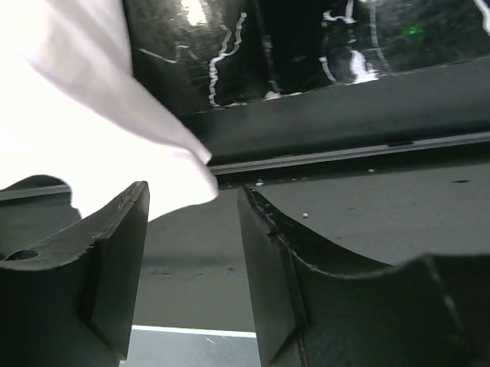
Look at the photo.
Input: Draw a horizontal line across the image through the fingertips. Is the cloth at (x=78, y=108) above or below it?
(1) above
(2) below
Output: (1)
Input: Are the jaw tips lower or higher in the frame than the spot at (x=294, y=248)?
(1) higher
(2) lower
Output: (1)
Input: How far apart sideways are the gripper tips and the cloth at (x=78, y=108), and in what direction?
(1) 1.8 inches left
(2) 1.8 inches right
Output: (1)
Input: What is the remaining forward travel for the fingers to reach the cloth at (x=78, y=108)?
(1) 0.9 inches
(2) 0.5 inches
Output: (1)
